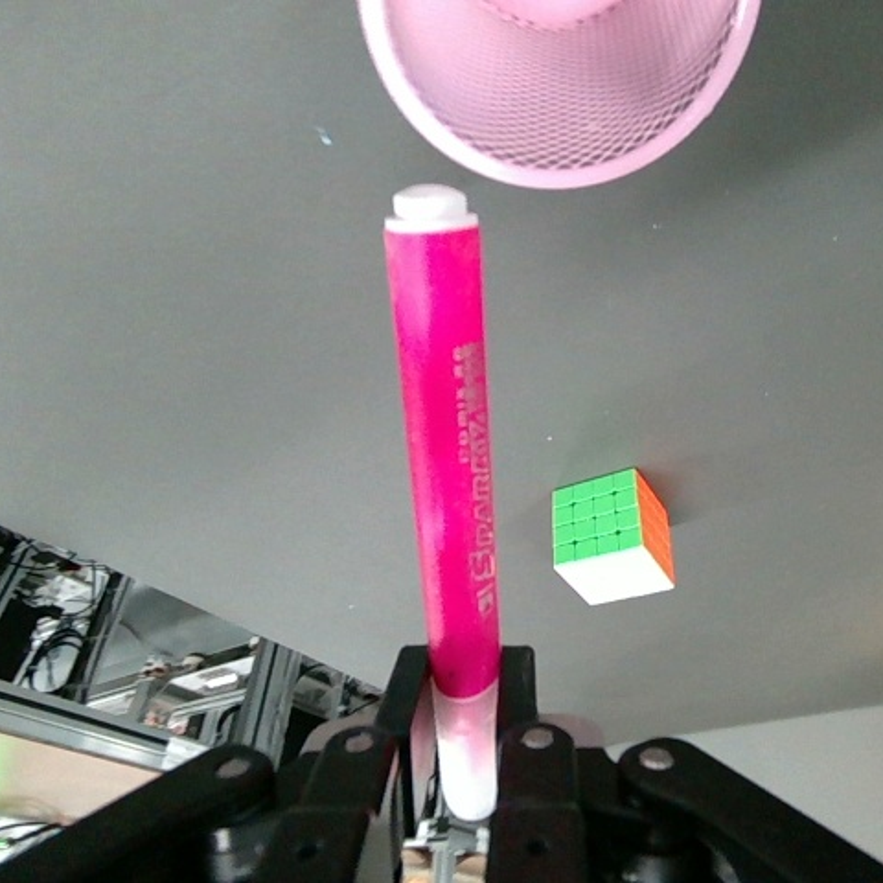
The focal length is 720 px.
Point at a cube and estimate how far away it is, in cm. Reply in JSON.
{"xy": [611, 532], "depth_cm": 44.2}
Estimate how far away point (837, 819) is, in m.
0.816
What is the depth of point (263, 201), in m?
0.315
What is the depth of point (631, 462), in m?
0.457
